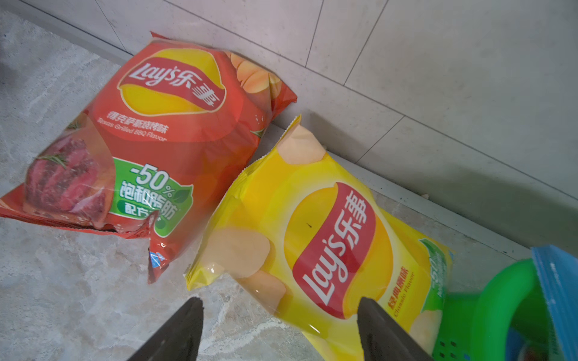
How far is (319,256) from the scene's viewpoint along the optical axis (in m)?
0.132

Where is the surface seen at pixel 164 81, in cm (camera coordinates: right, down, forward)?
(-9.1, -7.9, 15.8)

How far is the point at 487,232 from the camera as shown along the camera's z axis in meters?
0.241

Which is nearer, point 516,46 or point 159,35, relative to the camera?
point 516,46

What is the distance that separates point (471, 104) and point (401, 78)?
0.051 m

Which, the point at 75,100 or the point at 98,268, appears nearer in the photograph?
the point at 98,268

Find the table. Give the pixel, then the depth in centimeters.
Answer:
[62,282], 18.6 centimeters

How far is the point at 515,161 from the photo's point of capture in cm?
16.7

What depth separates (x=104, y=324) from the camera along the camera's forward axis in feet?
0.591

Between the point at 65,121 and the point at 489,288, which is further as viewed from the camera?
the point at 65,121

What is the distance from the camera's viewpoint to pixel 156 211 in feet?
0.421

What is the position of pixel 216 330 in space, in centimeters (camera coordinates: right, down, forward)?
(-6.0, 12.2, 18.7)

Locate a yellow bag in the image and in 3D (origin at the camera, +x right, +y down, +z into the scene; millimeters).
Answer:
(312, 238), at (21, 30, 135)

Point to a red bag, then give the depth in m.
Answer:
[163, 131], 0.140 m

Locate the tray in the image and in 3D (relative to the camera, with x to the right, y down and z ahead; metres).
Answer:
(500,291), at (0.138, 0.059, 0.127)

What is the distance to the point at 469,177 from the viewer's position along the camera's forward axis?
200 mm

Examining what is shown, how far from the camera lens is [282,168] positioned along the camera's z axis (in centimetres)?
14.8

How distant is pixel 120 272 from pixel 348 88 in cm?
25.9

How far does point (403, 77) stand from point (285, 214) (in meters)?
0.123

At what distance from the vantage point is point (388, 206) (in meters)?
0.236

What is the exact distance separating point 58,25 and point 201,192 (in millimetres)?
309
